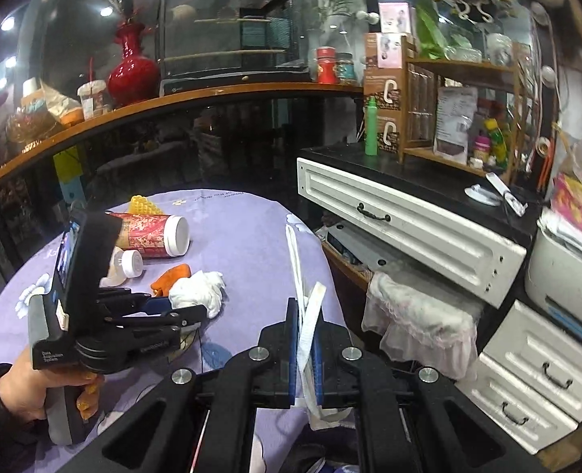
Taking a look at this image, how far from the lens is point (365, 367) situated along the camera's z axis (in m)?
0.071

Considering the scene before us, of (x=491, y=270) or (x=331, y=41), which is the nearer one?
(x=491, y=270)

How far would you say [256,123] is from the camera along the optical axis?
181.1 cm

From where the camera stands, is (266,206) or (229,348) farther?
(266,206)

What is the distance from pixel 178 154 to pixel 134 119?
131.8 centimetres

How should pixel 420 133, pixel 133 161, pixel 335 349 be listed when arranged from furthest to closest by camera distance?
pixel 133 161 > pixel 420 133 > pixel 335 349

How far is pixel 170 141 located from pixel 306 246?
80.19 inches

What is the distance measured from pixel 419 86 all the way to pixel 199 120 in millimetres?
2187

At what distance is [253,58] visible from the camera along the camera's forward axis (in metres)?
0.875

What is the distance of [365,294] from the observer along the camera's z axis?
0.772m

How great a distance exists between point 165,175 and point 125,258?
5.327 feet

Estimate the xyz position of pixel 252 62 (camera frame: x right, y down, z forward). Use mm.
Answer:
(-156, -665, 773)

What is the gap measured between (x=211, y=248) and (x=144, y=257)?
4.53 inches

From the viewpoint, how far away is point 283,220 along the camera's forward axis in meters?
0.443

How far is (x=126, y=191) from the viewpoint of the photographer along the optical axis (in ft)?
4.543

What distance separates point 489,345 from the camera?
40.0cm

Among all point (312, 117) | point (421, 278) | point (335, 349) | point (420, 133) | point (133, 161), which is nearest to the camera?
point (335, 349)

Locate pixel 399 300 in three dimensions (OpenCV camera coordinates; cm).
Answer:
(28.5, 17.0, 59.7)

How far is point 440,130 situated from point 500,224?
372mm

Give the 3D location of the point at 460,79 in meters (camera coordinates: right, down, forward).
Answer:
(0.494, -0.476, 0.500)

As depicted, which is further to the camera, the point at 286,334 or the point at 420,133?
the point at 420,133

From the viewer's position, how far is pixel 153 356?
0.141 meters

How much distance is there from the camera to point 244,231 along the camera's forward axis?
0.423m
